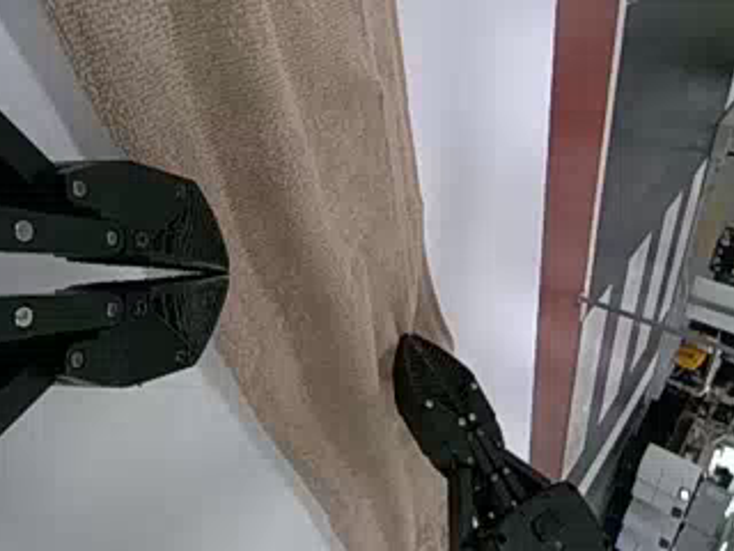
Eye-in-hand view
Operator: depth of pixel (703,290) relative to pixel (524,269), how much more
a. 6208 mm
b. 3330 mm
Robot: a. 6208 mm
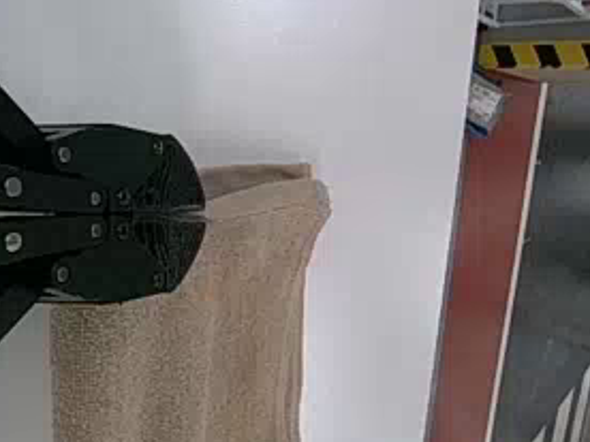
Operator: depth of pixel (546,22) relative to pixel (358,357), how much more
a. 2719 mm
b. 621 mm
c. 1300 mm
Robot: c. 1300 mm
